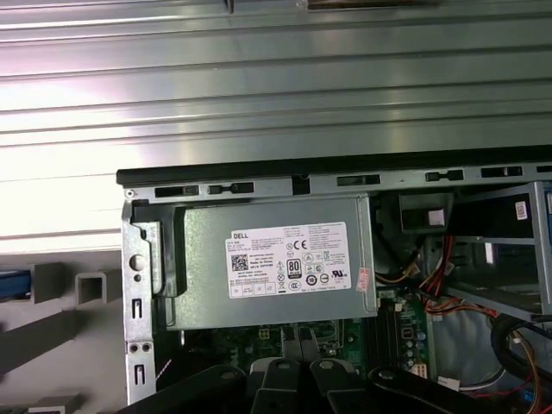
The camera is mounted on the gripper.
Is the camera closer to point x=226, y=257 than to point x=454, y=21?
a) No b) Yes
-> b
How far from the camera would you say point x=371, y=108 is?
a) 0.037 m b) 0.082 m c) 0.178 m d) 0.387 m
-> d
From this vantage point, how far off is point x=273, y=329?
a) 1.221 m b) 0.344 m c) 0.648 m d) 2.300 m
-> b
